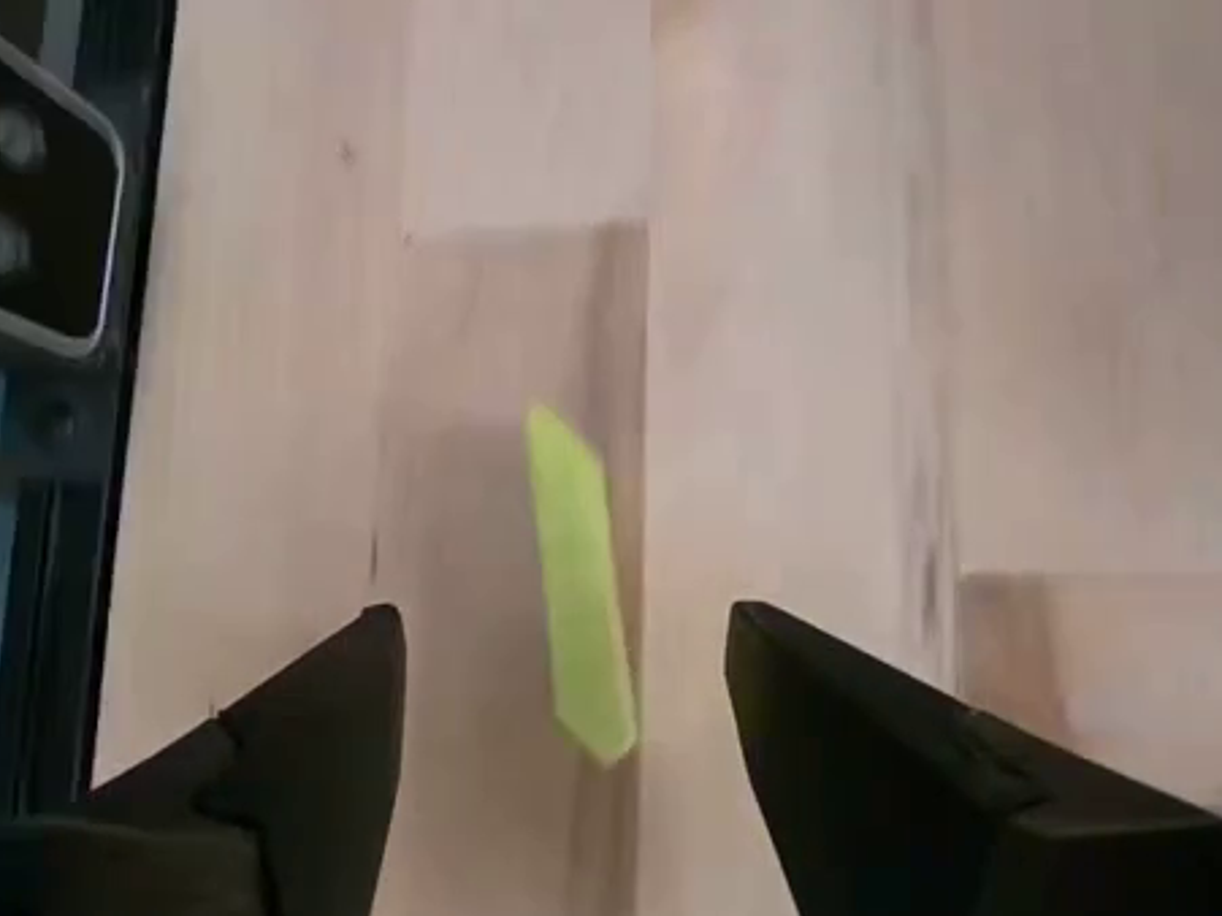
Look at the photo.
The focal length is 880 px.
(1) check: width of the neon yellow-green eraser near (578, 586) < 23 mm?
Solution: yes
(2) Estimate the actual length of the neon yellow-green eraser near (578, 586).
Solution: 54 mm
(3) How far back from the lens is the neon yellow-green eraser near (578, 586)?
Solution: 136 mm
